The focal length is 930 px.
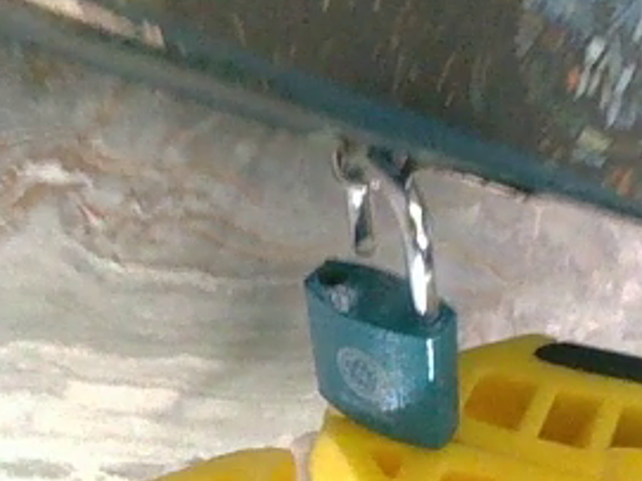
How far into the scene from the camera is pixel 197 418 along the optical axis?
18.8 centimetres

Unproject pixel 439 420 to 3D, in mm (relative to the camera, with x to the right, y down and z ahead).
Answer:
(16, 24, 128)

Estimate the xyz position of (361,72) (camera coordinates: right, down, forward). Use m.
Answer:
(0.004, -0.017, 0.090)

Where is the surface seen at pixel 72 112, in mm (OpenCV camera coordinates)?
(-40, -21, 153)

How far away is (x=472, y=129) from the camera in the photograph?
10.6cm

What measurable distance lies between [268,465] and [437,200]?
0.479 feet

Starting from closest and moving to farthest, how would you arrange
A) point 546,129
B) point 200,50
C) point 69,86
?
1. point 200,50
2. point 546,129
3. point 69,86

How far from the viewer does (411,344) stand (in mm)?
123

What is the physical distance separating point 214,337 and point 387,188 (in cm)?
6.3

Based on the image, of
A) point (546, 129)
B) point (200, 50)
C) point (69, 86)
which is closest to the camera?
point (200, 50)

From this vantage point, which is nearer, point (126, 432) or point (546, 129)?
point (546, 129)

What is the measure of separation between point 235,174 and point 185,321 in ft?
0.095

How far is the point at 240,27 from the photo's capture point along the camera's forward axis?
0.258ft

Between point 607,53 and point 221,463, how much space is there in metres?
0.075

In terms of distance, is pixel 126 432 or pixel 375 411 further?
pixel 126 432

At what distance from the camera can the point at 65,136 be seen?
153 millimetres

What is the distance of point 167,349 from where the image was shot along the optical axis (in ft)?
0.586

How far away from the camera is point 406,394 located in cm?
12.8

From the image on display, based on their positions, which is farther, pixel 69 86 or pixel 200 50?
pixel 69 86

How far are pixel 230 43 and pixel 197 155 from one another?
96mm

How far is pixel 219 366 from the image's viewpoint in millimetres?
189

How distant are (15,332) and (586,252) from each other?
187 mm

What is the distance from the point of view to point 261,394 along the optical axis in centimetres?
19.9
